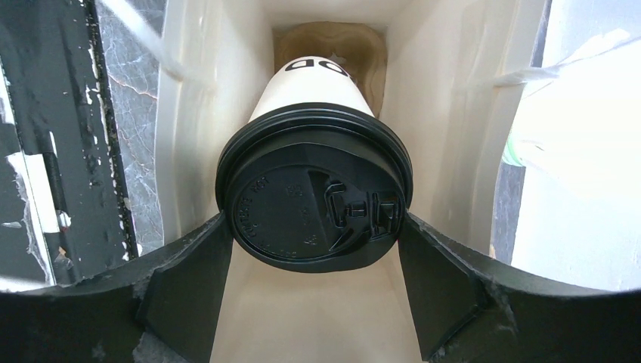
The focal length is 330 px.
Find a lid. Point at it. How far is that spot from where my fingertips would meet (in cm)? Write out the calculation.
Where the fingertips would meet: at (315, 219), depth ≈ 15.0 cm
Lid: at (314, 179), depth ≈ 12.8 cm
Ahead = object depth − fingertip depth = 12.8 − 15.0 = -2.2 cm
Right of the fingertips ≈ 0.0 cm
Down from the fingertips ≈ -1.8 cm
Distance = √(ahead² + right² + down²) = √((-2.2)² + 0.0² + (-1.8)²) = 2.8 cm
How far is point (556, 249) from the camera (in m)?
0.66
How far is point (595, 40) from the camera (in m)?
0.30
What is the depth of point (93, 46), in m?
0.27
